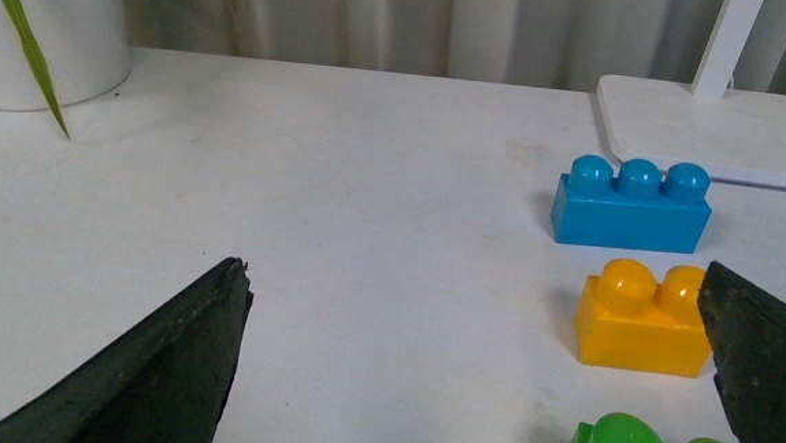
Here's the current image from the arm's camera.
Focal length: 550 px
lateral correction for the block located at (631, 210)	right
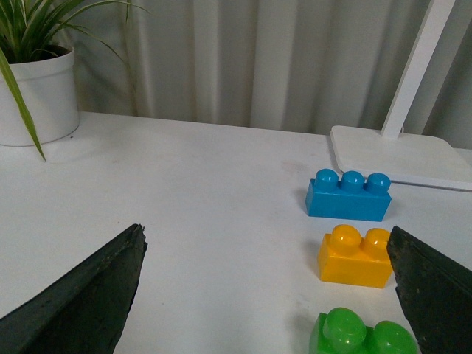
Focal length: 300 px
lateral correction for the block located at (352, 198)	right
